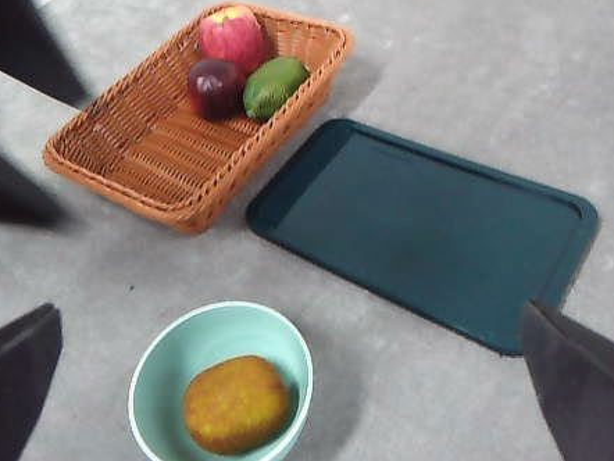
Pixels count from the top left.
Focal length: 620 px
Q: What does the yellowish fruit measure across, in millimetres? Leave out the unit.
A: 69
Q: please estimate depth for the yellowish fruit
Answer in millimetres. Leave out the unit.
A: 407
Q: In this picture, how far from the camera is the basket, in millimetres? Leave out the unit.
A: 635
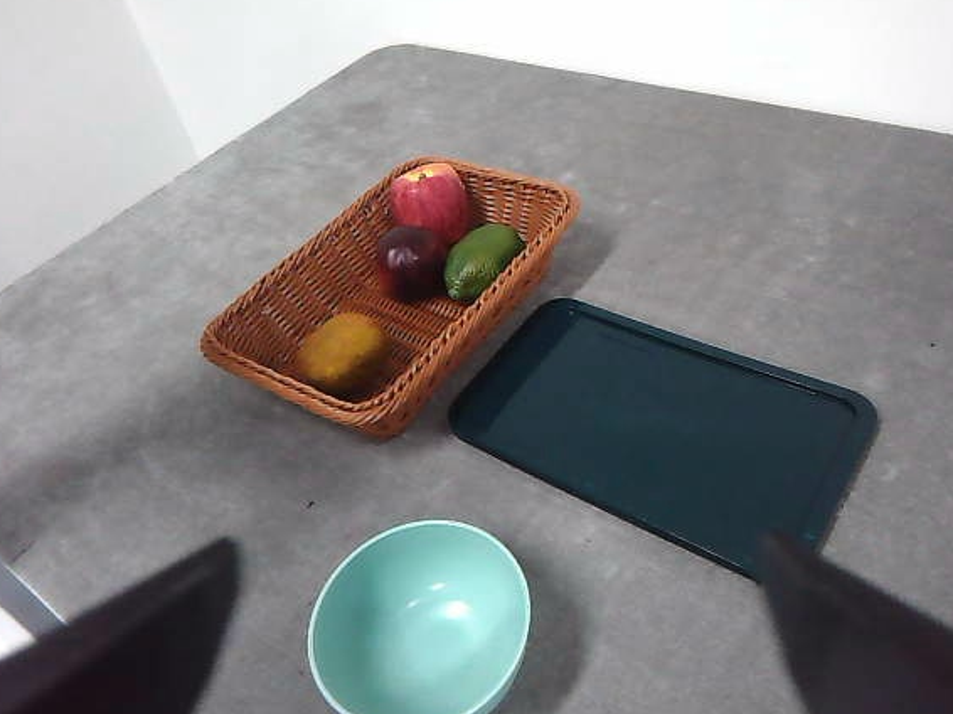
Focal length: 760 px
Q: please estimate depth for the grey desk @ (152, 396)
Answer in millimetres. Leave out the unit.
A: 635
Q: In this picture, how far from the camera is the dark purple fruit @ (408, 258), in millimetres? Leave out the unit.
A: 614
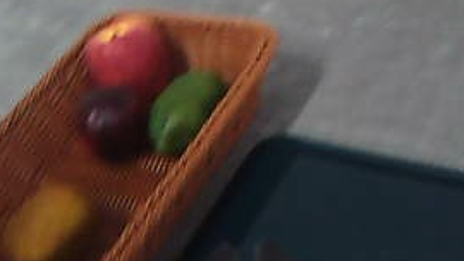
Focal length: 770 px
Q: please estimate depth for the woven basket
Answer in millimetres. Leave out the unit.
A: 550
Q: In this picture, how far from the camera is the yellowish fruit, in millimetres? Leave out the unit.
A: 526
